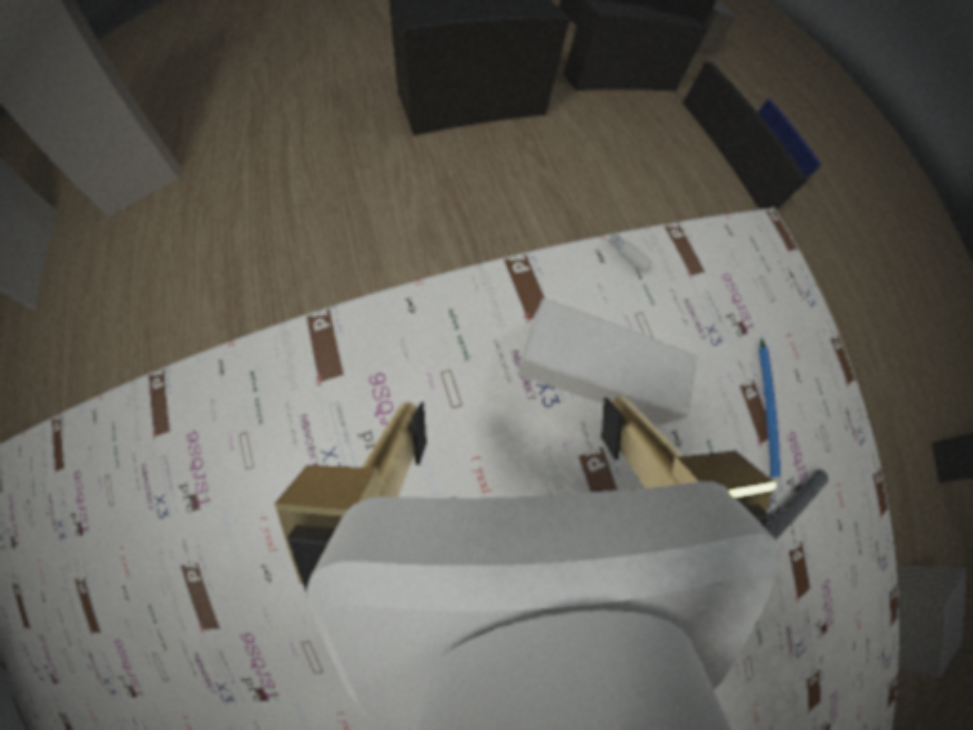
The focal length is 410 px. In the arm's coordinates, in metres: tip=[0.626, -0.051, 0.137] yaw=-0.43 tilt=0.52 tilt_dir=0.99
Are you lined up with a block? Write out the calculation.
Block: pixel (607, 362)
Spot straight below the gripper: (492, 442)
Offset right in the image ≈ 0.067 m
Offset up in the image ≈ 0.044 m
Image right, in the arm's axes = (cos(yaw), sin(yaw)) = (cos(-0.43), sin(-0.43)) = (0.909, -0.417)
Image up, in the arm's axes = (-sin(yaw), cos(yaw)) = (0.417, 0.909)
Move = offset right × image right + offset up × image up = 0.067 × (0.909, -0.417) + 0.044 × (0.417, 0.909) = (0.079, 0.012) m
Goal = tip + move = (0.626, -0.051) + (0.079, 0.012) = (0.705, -0.039) m
Length of the move = √(0.079² + 0.012²) = 0.080 m
Lined up (within 0.02 m)? 0.080 ≥ 0.02, so no
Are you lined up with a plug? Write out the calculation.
Plug: pixel (629, 251)
Spot straight below the gripper: (492, 442)
Offset right in the image ≈ 0.108 m
Offset up in the image ≈ 0.140 m
Image right, in the arm's axes = (cos(yaw), sin(yaw)) = (cos(-0.43), sin(-0.43)) = (0.909, -0.417)
Image up, in the arm's axes = (-sin(yaw), cos(yaw)) = (0.417, 0.909)
Move = offset right × image right + offset up × image up = 0.108 × (0.909, -0.417) + 0.140 × (0.417, 0.909) = (0.157, 0.082) m
Goal = tip + move = (0.626, -0.051) + (0.157, 0.082) = (0.783, 0.031) m
Length of the move = √(0.157² + 0.082²) = 0.177 m
Lined up (within 0.02 m)? 0.177 ≥ 0.02, so no
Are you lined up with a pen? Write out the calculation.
Pen: pixel (770, 415)
Spot straight below the gripper: (492, 442)
Offset right in the image ≈ 0.224 m
Offset up in the image ≈ 0.009 m
Image right, in the arm's axes = (cos(yaw), sin(yaw)) = (cos(-0.43), sin(-0.43)) = (0.909, -0.417)
Image up, in the arm's axes = (-sin(yaw), cos(yaw)) = (0.417, 0.909)
Move = offset right × image right + offset up × image up = 0.224 × (0.909, -0.417) + 0.009 × (0.417, 0.909) = (0.207, -0.085) m
Goal = tip + move = (0.626, -0.051) + (0.207, -0.085) = (0.833, -0.136) m
Length of the move = √(0.207² + (-0.085)²) = 0.224 m
Lined up (within 0.02 m)? 0.224 ≥ 0.02, so no
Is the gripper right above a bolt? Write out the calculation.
Bolt: pixel (797, 504)
Spot straight below the gripper: (492, 442)
Offset right in the image ≈ 0.233 m
Offset up in the image ≈ -0.065 m
Image right, in the arm's axes = (cos(yaw), sin(yaw)) = (cos(-0.43), sin(-0.43)) = (0.909, -0.417)
Image up, in the arm's axes = (-sin(yaw), cos(yaw)) = (0.417, 0.909)
Move = offset right × image right + offset up × image up = 0.233 × (0.909, -0.417) + (-0.065) × (0.417, 0.909) = (0.185, -0.156) m
Goal = tip + move = (0.626, -0.051) + (0.185, -0.156) = (0.811, -0.207) m
Length of the move = √(0.185² + (-0.156)²) = 0.242 m
Lined up (within 0.02 m)? 0.242 ≥ 0.02, so no
